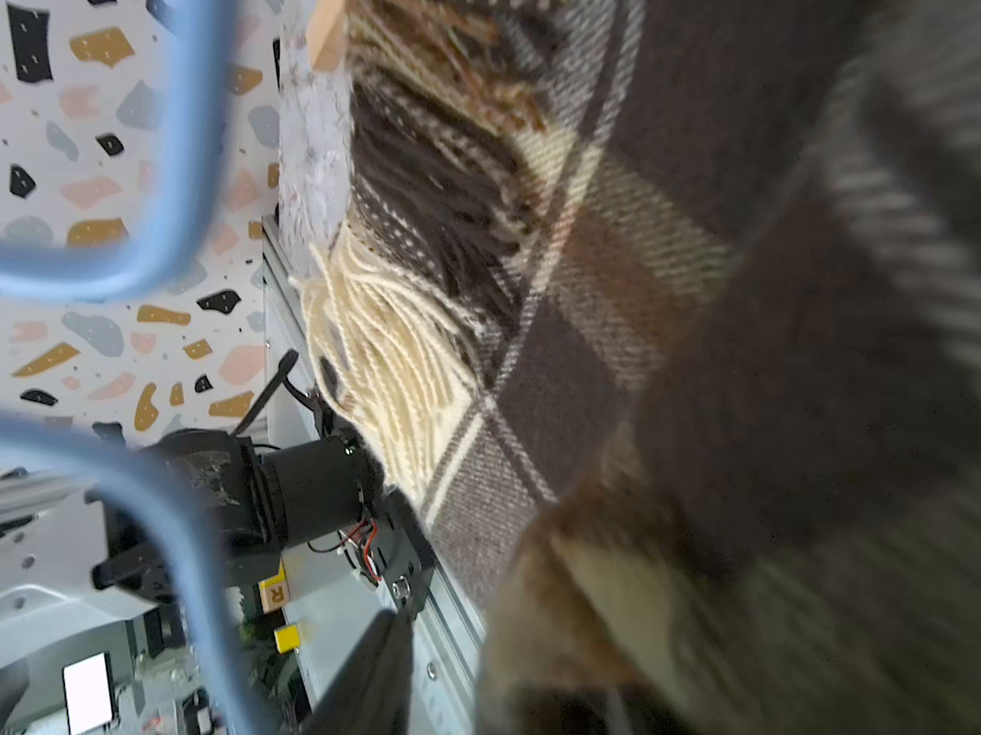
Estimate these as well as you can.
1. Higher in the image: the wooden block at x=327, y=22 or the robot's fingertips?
the wooden block at x=327, y=22
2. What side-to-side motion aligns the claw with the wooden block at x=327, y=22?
105 millimetres to the left
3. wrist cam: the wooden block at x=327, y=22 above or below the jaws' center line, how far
106 millimetres up
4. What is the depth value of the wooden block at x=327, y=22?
308 millimetres
